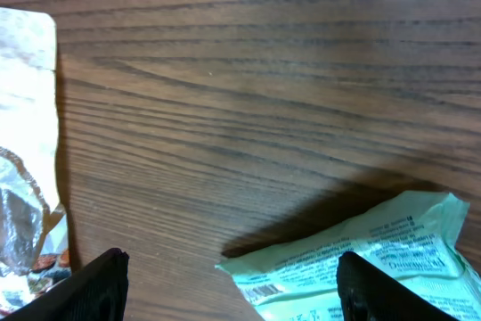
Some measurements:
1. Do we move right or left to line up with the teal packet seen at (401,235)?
right
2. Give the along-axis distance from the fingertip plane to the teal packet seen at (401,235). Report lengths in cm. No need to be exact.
2
